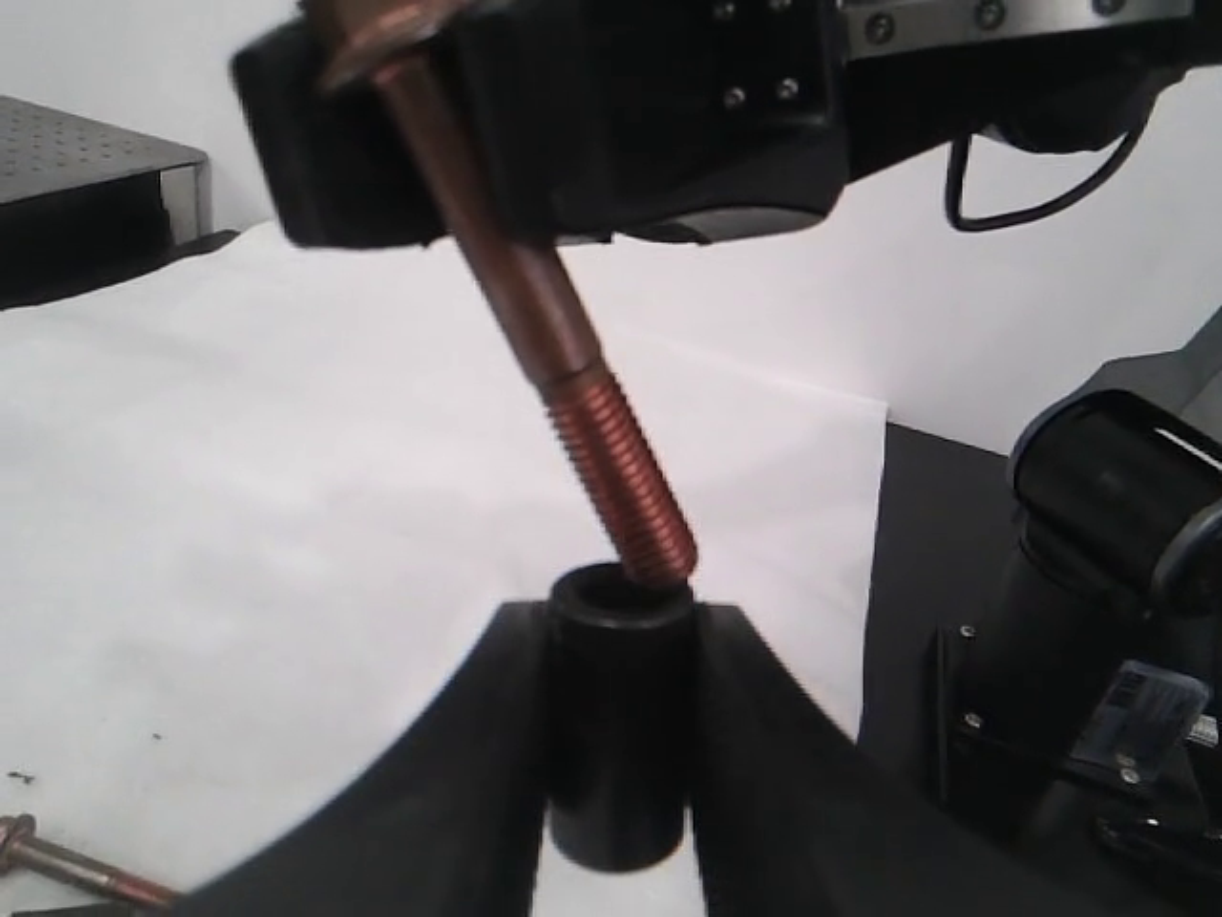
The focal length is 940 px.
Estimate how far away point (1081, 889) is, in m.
0.39
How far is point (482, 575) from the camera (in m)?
0.50
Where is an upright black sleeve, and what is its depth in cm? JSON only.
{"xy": [619, 726], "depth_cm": 10.5}
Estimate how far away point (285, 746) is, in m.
0.40
